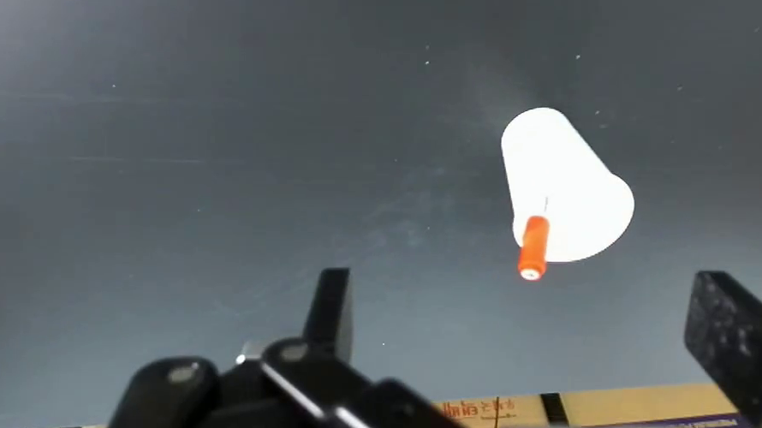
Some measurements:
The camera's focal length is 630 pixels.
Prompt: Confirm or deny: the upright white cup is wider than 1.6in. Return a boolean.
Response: true

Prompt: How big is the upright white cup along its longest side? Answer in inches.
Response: It's about 5.1in long.

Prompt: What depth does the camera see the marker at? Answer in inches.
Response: Estimated at 18.3in.

